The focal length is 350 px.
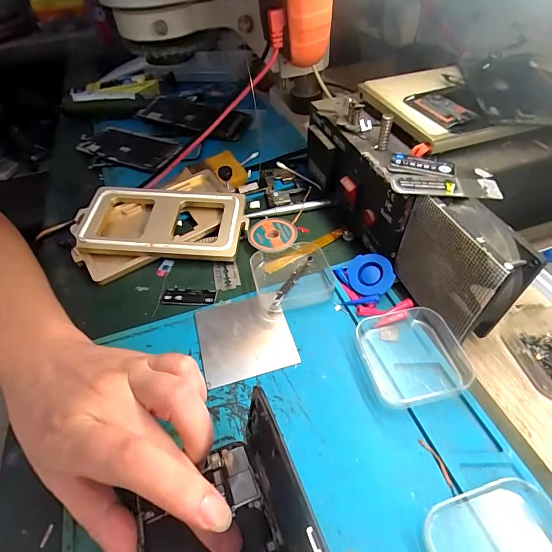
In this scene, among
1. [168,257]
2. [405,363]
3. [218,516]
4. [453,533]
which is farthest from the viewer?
[168,257]

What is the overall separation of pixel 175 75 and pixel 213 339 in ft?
1.720

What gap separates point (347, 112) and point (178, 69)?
0.414 metres

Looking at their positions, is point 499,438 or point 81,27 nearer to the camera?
point 499,438

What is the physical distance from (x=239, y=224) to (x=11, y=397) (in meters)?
0.210

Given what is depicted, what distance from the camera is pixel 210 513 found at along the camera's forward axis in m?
0.142

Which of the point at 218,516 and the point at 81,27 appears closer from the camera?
the point at 218,516

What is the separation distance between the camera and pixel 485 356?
0.250 meters

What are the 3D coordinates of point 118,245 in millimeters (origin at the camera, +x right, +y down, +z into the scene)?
(-143, -27, 316)

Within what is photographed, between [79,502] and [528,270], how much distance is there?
27.2 centimetres

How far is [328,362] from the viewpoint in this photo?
0.249 meters

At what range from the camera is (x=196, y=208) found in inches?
14.03

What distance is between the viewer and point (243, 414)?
0.747 feet

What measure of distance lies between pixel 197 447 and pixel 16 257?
22.2 cm

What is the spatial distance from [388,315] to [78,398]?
8.03 inches

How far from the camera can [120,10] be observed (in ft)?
1.058

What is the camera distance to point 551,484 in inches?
7.68

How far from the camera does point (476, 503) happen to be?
184 mm

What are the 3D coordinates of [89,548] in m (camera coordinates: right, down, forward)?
(-0.098, 0.143, 0.183)

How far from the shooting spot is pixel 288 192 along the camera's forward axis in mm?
383

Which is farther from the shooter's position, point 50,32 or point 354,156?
point 50,32

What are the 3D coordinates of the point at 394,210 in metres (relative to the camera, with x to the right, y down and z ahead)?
(0.085, -0.047, 0.250)

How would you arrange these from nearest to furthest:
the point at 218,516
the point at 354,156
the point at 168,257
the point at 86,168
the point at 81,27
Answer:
the point at 218,516
the point at 354,156
the point at 168,257
the point at 86,168
the point at 81,27
